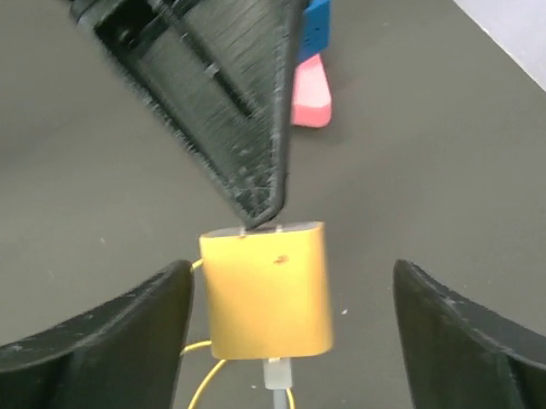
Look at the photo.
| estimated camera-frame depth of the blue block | 45.7 cm |
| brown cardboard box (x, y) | brown cardboard box not found |
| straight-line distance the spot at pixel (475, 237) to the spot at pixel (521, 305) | 8.1 cm |
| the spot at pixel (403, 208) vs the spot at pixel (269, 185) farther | the spot at pixel (403, 208) |
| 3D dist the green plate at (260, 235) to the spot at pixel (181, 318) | not visible |
